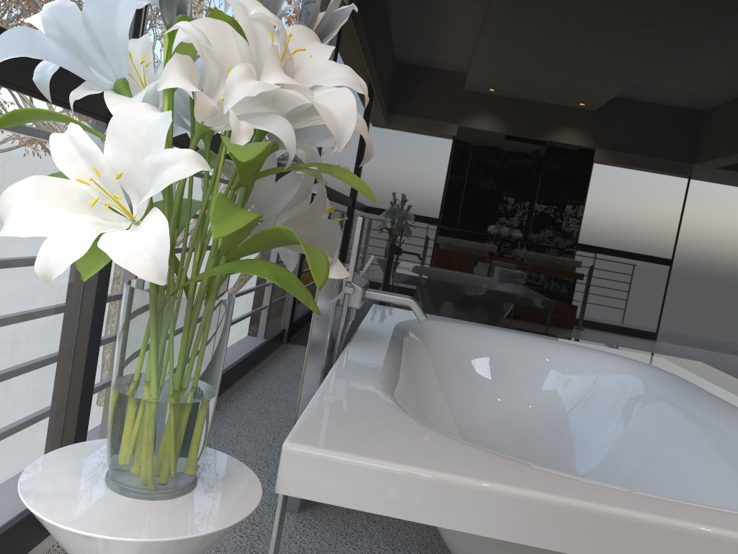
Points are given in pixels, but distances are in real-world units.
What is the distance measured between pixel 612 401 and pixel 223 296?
208 cm

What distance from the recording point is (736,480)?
171 centimetres

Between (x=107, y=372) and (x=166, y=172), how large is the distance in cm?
1572

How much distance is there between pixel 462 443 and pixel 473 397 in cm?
154

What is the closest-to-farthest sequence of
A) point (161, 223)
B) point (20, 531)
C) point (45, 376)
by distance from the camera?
point (161, 223) → point (20, 531) → point (45, 376)

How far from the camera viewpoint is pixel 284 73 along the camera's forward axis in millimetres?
698

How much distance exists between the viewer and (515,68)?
397 cm

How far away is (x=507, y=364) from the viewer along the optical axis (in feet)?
8.91

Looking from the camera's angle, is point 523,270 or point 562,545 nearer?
point 562,545

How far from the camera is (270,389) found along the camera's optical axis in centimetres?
308

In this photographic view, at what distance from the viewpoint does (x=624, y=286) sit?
13.1 feet

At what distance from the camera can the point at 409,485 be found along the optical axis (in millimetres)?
996

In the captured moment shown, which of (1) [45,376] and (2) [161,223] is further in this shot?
(1) [45,376]

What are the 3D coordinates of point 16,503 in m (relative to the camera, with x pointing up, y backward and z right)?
(-1.08, -2.97, -1.64)

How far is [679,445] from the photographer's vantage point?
2.06 m

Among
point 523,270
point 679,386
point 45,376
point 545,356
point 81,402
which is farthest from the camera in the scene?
point 523,270

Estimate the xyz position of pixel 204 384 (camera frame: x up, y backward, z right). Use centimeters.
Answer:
(-14, -81, -21)

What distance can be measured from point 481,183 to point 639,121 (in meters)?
1.03

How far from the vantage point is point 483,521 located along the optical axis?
990 millimetres

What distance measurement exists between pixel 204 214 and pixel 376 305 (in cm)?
209

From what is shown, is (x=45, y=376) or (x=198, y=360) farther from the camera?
(x=45, y=376)

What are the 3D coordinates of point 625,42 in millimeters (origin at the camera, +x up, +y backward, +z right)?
(1397, -3911, 1572)

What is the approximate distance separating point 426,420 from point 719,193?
2707 millimetres
